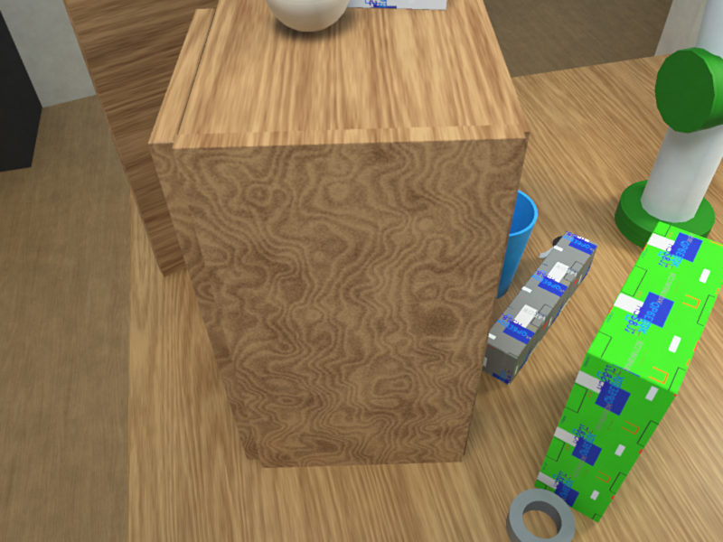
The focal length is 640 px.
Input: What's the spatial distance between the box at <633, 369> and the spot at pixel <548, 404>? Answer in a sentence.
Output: The distance is about 0.224 m.
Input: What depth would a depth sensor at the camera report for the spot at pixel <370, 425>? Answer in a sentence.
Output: The spot at pixel <370, 425> sits about 0.536 m away.
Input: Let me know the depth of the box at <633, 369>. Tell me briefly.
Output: Roughly 0.414 m from the viewpoint.
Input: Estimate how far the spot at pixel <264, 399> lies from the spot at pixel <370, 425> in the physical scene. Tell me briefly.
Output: roughly 0.095 m
